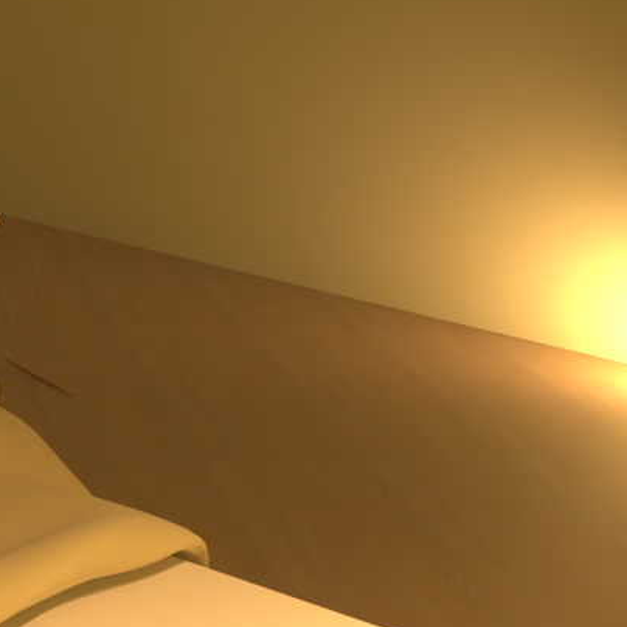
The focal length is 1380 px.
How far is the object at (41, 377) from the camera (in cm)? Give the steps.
Opposite edges: (5, 359), (72, 395)
True size ≈ 18.8 cm
Size in pixels = √((72 - 5)² + (395 - 359)²) = 76 px
Depth = focal length × true size / size in pixels = 1380 × 18.8 / 76 = 341.4 cm
